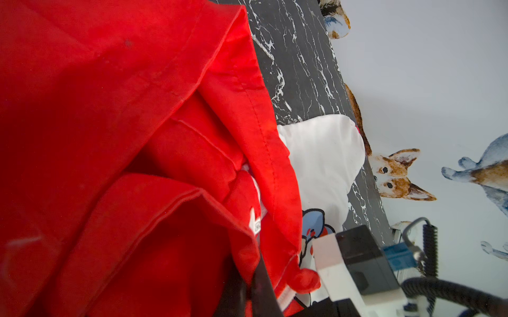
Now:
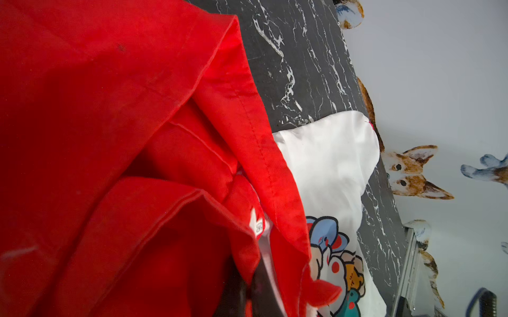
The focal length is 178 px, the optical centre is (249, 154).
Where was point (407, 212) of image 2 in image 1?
[393, 214]
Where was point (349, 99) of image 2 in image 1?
[337, 104]
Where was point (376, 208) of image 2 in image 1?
[363, 207]
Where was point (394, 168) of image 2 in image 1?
[380, 171]
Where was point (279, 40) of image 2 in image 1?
[269, 45]
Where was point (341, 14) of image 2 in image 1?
[329, 25]
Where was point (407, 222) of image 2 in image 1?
[394, 224]
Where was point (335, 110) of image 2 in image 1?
[323, 112]
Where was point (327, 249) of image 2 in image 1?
[312, 239]
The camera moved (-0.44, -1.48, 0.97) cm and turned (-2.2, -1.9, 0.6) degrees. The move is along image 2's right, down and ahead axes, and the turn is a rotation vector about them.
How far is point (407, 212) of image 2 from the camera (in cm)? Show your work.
Match in image 1: (393, 214)
Lens distortion: small
Corrected for the turn = (393, 214) rotated by (2.2, 1.9, -0.6) degrees = (402, 206)
Shift in y = 206 - 212 = -6 px, too small to triangulate
Estimated depth ≈ 52.7 cm
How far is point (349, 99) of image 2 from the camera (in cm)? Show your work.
Match in image 1: (337, 104)
Lens distortion: small
Corrected for the turn = (337, 104) rotated by (2.2, 1.9, -0.6) degrees = (345, 95)
Shift in x = 345 - 349 = -4 px, too small to triangulate
Estimated depth ≈ 37.9 cm
